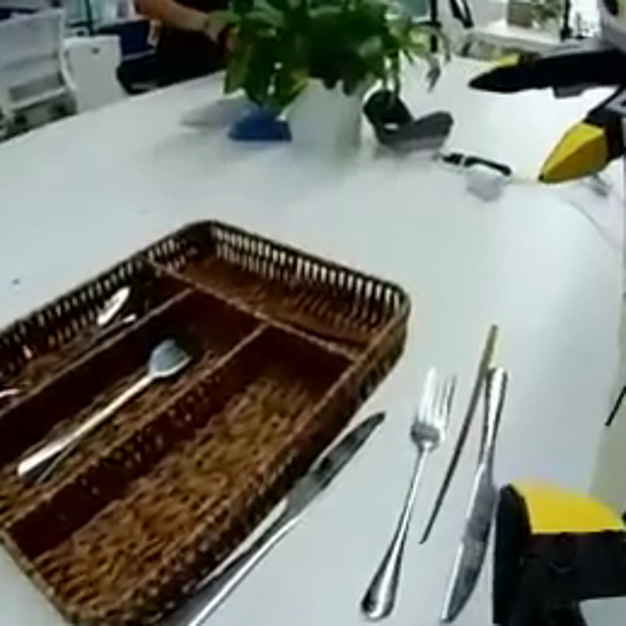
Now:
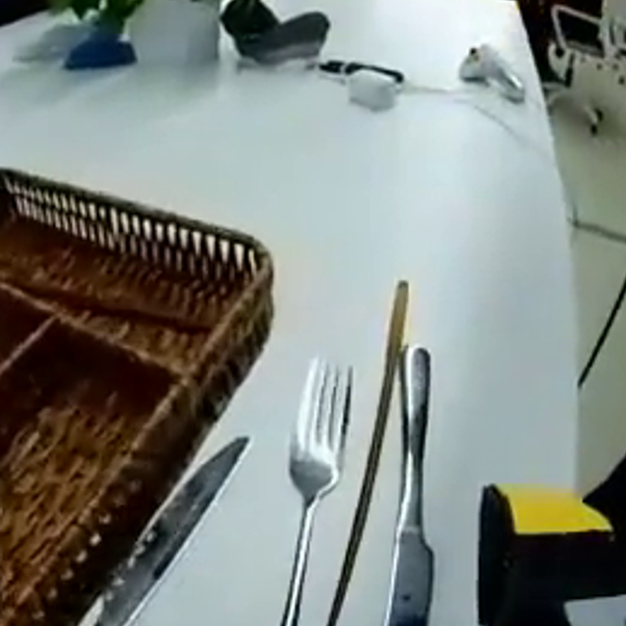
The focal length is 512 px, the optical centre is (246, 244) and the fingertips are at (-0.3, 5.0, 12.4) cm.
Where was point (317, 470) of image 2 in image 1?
[431, 432]
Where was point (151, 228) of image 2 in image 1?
[326, 273]
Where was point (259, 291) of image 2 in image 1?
[401, 321]
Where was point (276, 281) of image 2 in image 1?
[411, 317]
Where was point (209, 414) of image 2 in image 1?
[363, 395]
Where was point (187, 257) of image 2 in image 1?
[350, 295]
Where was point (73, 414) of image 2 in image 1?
[272, 388]
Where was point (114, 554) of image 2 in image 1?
[296, 474]
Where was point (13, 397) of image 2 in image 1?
[228, 376]
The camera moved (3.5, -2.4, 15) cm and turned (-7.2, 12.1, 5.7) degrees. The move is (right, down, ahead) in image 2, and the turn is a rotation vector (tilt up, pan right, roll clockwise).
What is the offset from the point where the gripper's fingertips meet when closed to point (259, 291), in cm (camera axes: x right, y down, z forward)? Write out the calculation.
Match in image 1: (401, 321)
Lens distortion: too large to triangulate
Depth ≈ 26.2 cm
Right of the camera = (x - centre x) × depth / focal length = (259 - 246) × 26.2 / 512 = 0.7 cm
Down from the camera = (y - centre y) × depth / focal length = (291 - 244) × 26.2 / 512 = 2.4 cm
Offset = (right, down, depth) - fingertips = (0.7, 2.4, 26.2) - (-0.3, 5.0, 12.4) = (1.0, -2.6, 13.8) cm
Would closing now pinch that exact spot? no
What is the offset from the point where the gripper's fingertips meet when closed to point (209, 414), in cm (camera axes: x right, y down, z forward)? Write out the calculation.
Match in image 1: (363, 395)
Lens distortion: small
Corrected for the turn = (363, 395) rotated by (7.2, -12.1, -5.7) degrees = (262, 318)
Shift in y = 318 - 414 = -96 px
Pixels from centre = 318 - 244 = 74 px
Depth = (focal length × move down - pixels from centre × move ahead) / shift = (512 × (-2.4) - 74 × 15) / (-96) = (-1228.8 - 1110) / (-96) = -2338.8 / (-96) = 24.4 cm
Right of the camera ≈ -1.9 cm
Down from the camera ≈ 8.4 cm
Offset = (right, down, depth) - fingertips = (-1.9, 8.4, 24.4) - (-0.3, 5.0, 12.4) = (-1.6, 3.4, 12.0) cm
Would closing now pinch that exact spot? no
